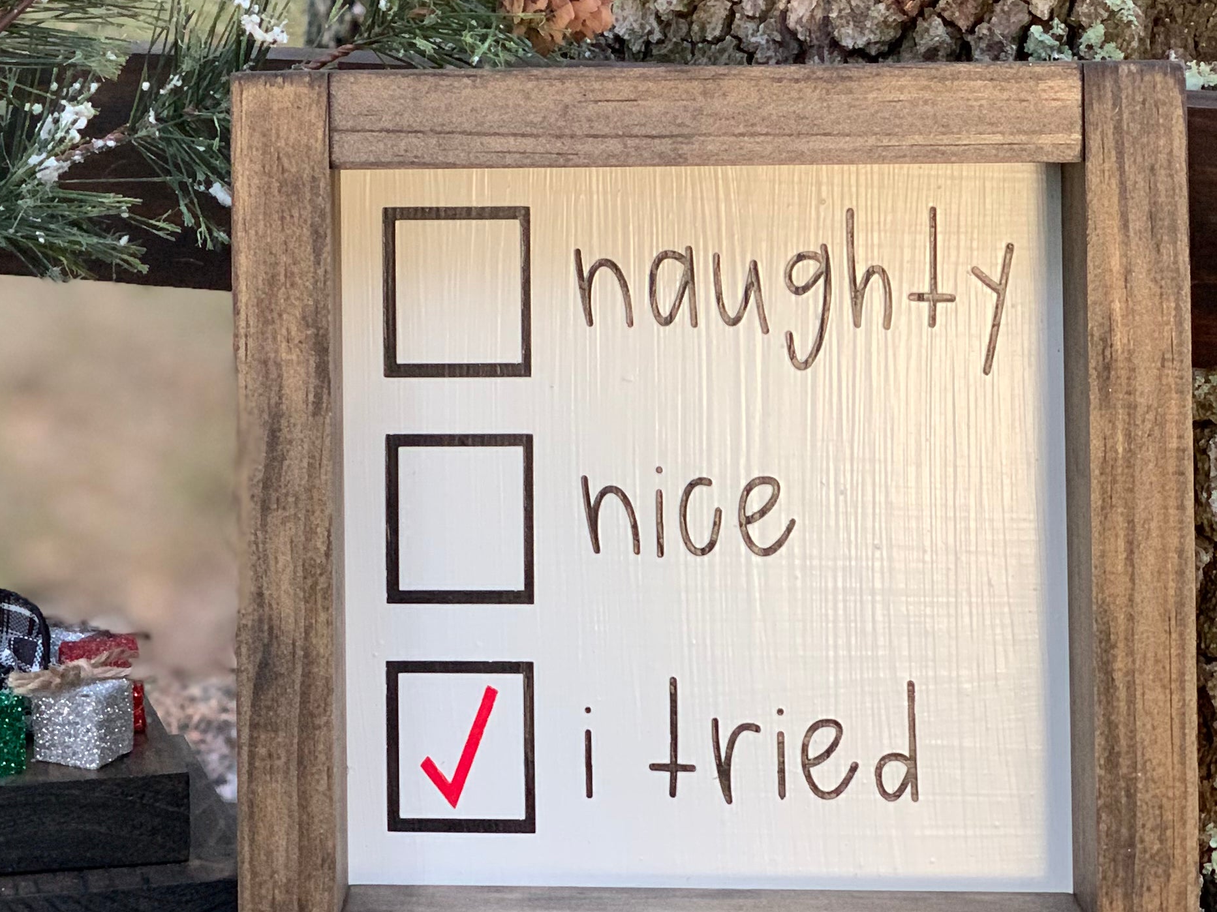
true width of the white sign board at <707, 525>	18.3 centimeters.
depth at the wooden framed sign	80.9 centimeters.
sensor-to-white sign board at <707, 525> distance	80.9 centimeters.
